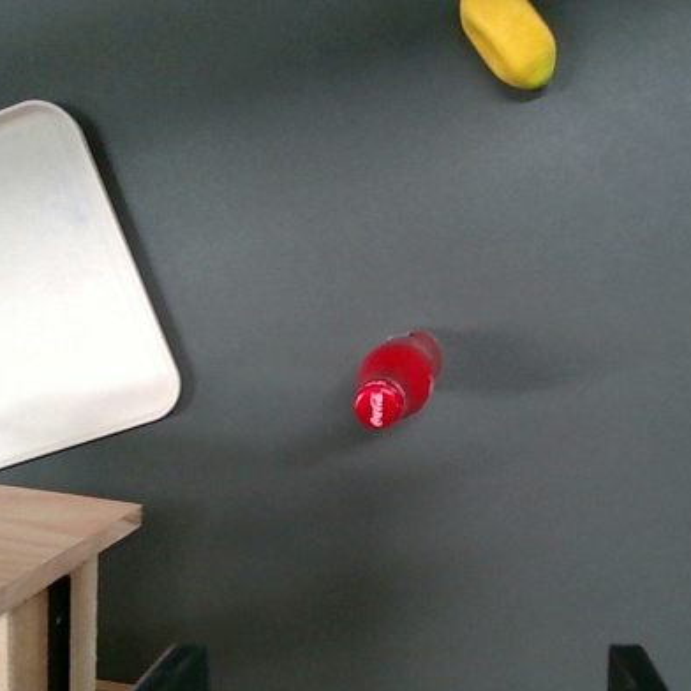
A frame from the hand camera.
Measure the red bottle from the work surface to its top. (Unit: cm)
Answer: 18 cm.
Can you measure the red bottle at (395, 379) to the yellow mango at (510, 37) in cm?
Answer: 26 cm.
